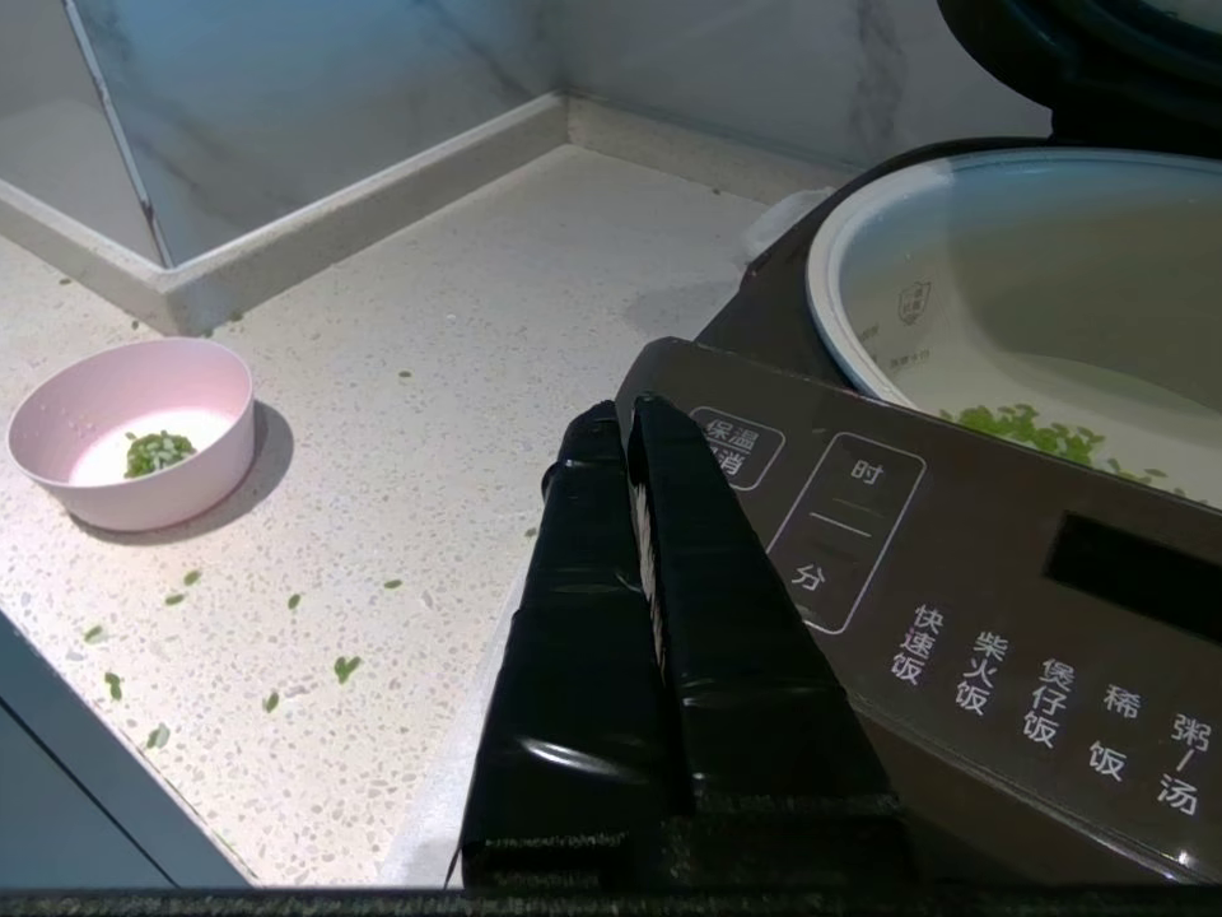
[request] Which direction of camera yaw, left or right, would take the pale pink bowl seen at column 152, row 386 farther from the middle of the image?
[reply] right
[request] For the rice cooker seen at column 1091, row 288 to be deleted by the crop, which half of the frame should be trimmed off, left or right?
[reply] right
[request] To centre the pale pink bowl seen at column 152, row 386 in the photo, should the camera be panned left or right?
[reply] left
